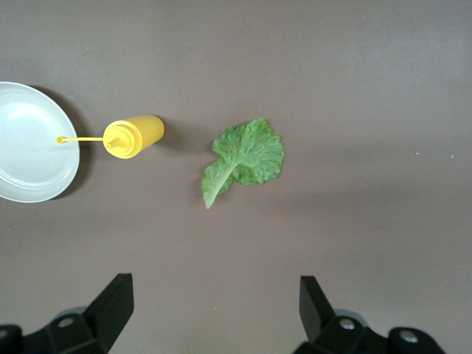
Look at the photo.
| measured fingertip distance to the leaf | 33.8 centimeters |
